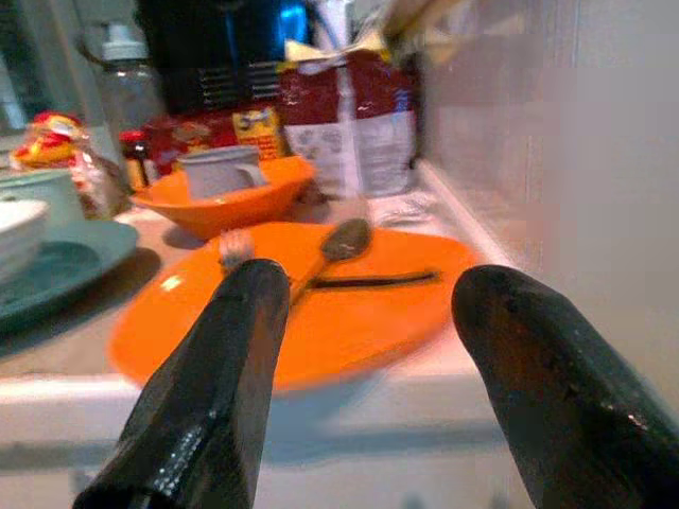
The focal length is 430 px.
In camera coordinates, pixel (457, 316) has a depth of ten centimetres.
In camera coordinates, pixel (530, 172) has a depth of eighteen centimetres.
In camera coordinates, pixel (498, 228) has a depth of twenty-three centimetres.
